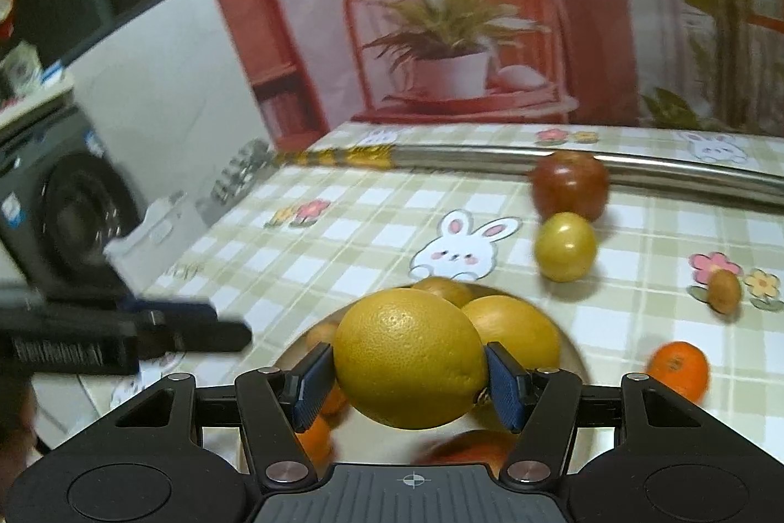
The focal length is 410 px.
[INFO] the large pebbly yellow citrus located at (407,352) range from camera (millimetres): 124
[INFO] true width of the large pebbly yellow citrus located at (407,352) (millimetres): 49
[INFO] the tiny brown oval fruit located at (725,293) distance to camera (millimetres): 203
